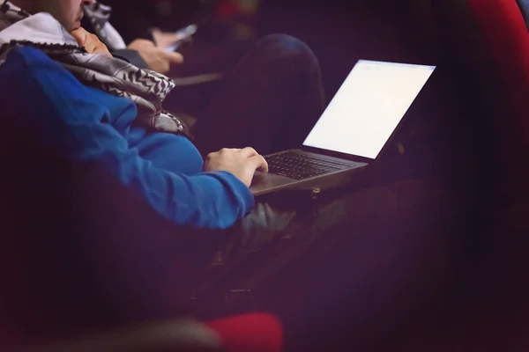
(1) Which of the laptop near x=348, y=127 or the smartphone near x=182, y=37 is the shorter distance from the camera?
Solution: laptop
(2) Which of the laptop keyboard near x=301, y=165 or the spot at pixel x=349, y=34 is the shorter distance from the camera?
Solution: laptop keyboard near x=301, y=165
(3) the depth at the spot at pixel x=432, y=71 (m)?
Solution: 1.490
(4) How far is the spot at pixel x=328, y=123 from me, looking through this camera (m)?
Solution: 1.563
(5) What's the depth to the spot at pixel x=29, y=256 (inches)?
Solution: 41.9
